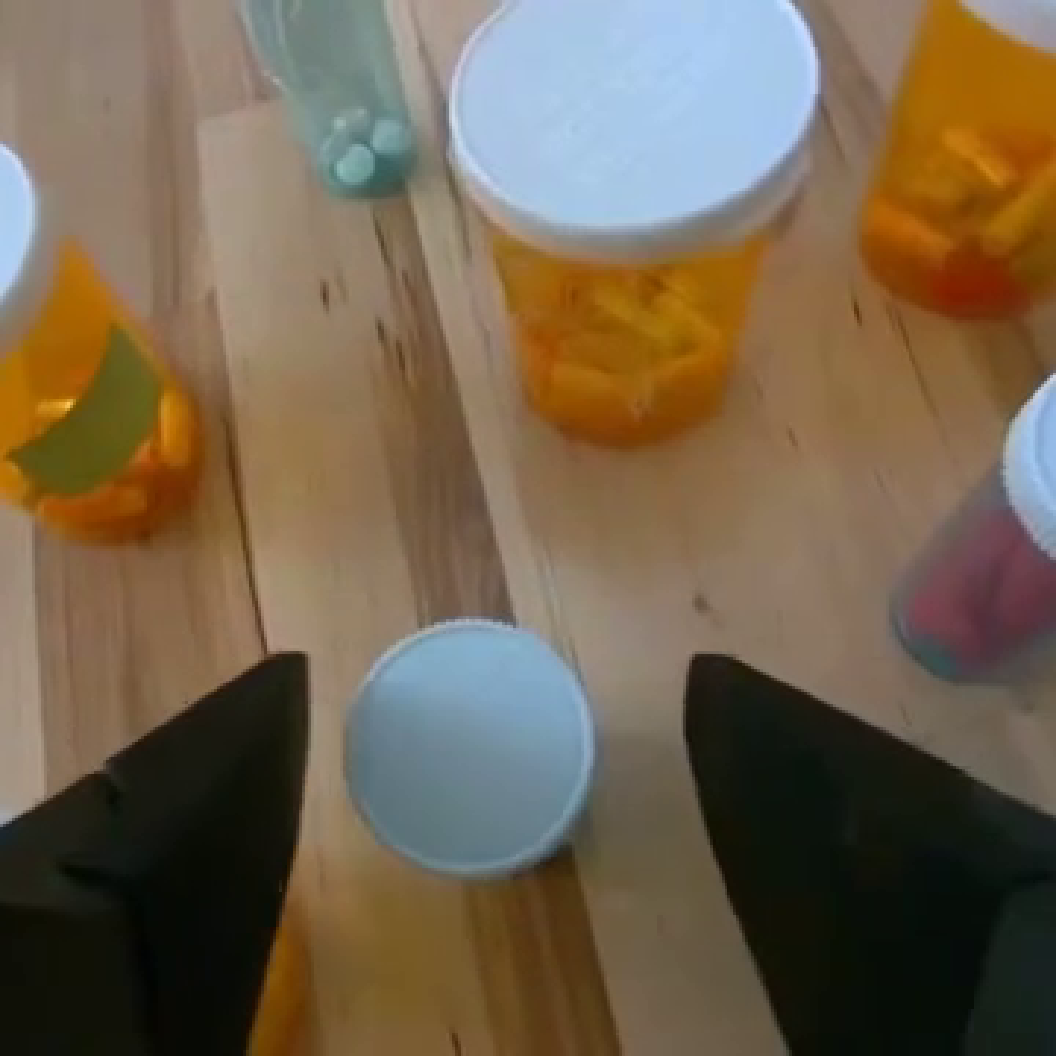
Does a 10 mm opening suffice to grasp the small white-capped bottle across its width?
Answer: No
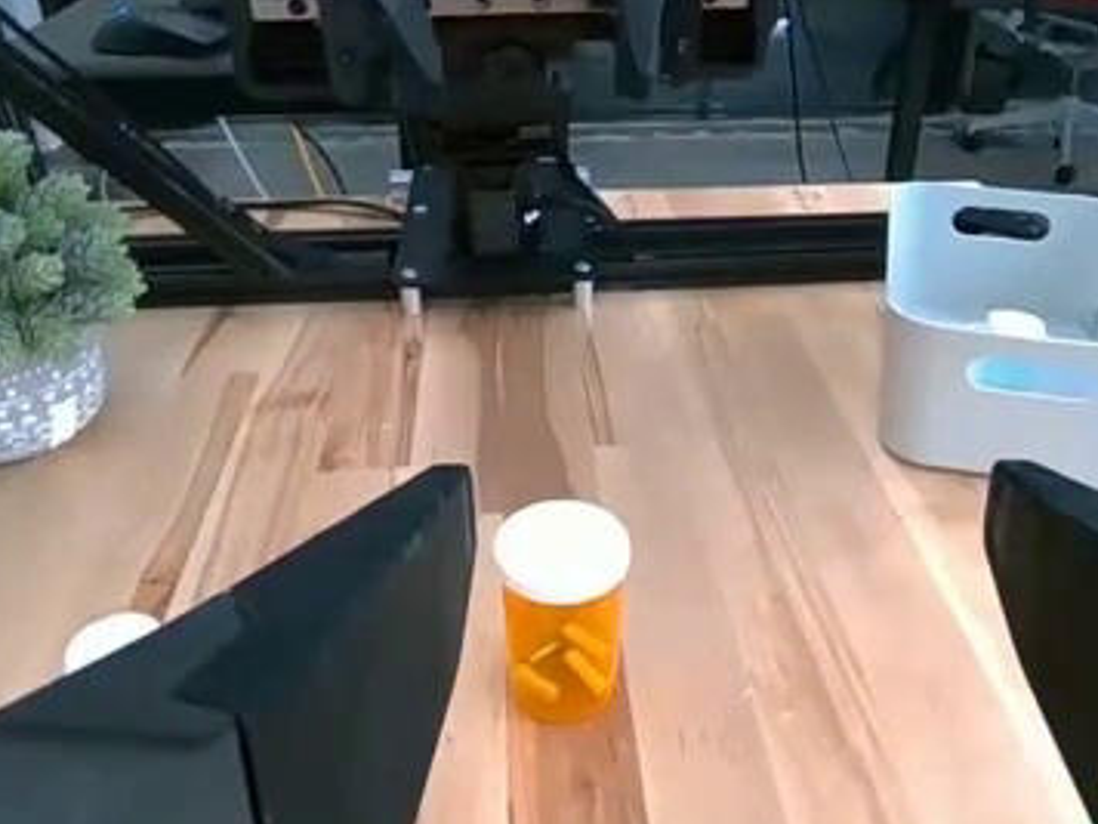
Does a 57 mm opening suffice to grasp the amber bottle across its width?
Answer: Yes
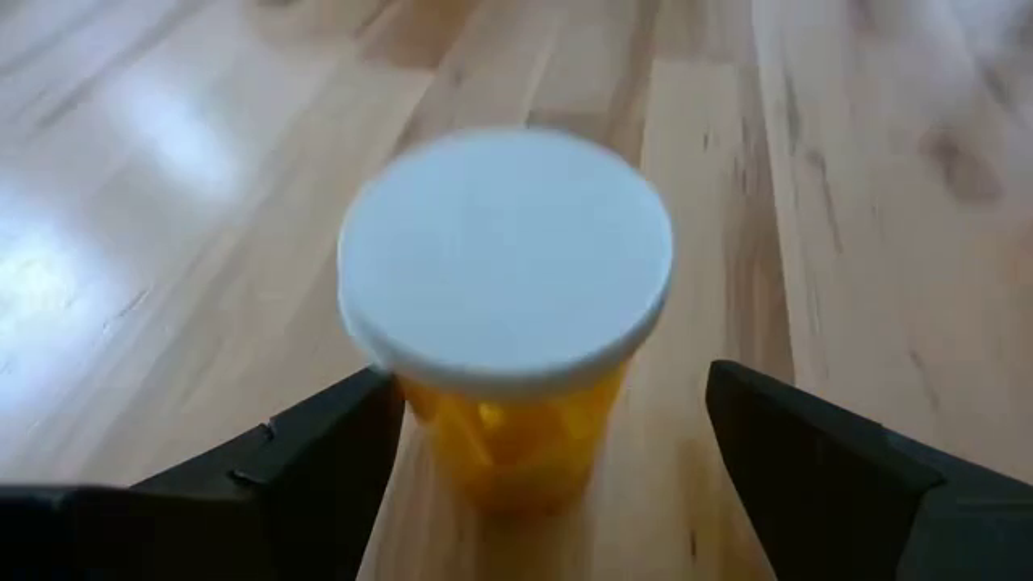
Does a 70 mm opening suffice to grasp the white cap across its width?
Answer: Yes
